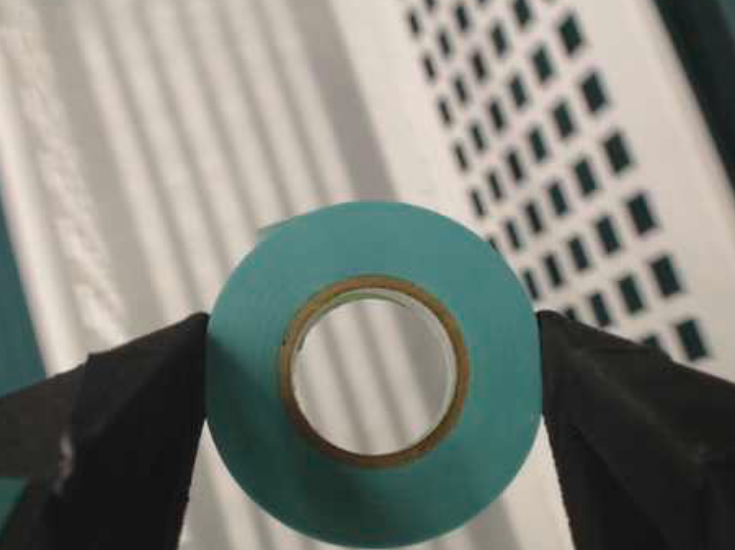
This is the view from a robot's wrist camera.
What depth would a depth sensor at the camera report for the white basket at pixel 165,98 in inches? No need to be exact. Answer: 13
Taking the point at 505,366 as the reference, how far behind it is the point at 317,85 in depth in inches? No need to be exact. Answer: 8
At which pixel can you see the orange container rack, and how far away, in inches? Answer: orange container rack not found
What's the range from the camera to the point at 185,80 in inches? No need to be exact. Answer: 13
